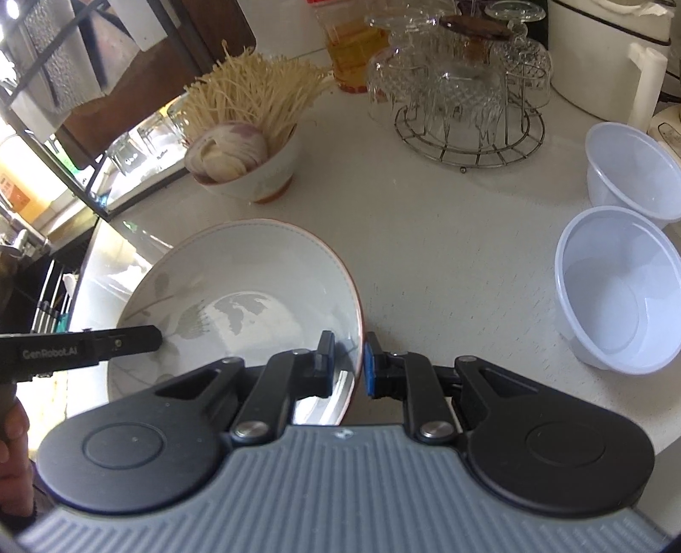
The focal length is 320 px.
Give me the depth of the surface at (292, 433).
It's about 0.055m away.
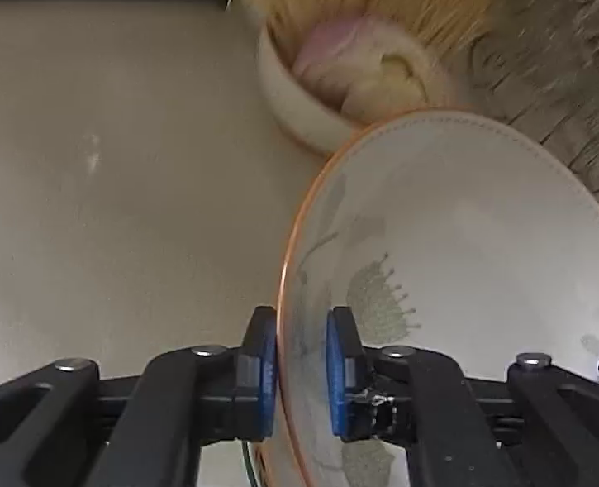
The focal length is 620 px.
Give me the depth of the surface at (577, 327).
It's about 0.227m away.
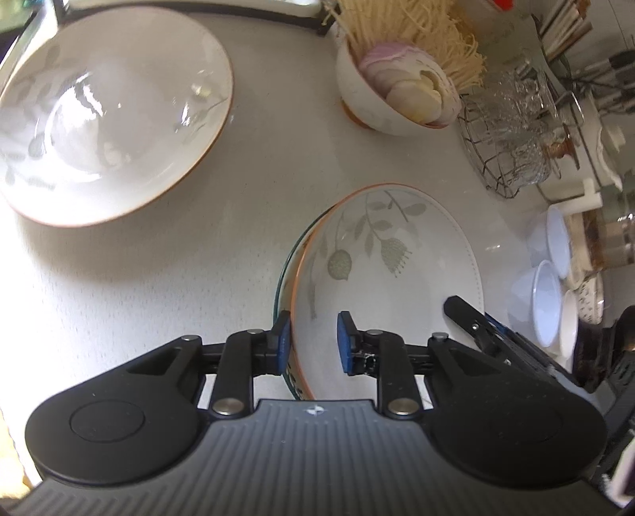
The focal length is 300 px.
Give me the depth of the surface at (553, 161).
It's about 0.266m away.
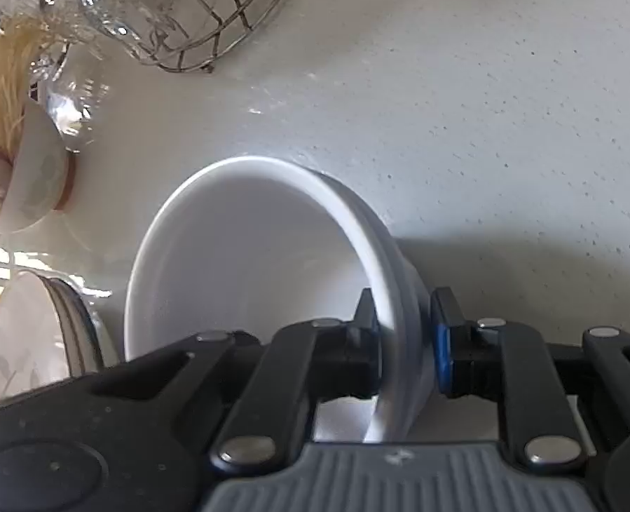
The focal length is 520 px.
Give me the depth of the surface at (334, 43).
It's about 0.241m away.
